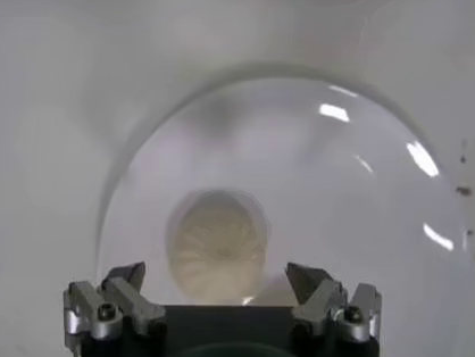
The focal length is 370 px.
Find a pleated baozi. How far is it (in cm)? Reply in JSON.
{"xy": [218, 246], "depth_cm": 32.4}
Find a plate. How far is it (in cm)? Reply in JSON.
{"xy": [377, 189], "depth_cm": 32.6}
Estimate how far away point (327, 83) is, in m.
0.31
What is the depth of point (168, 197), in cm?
31.8
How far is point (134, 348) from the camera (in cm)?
13.6
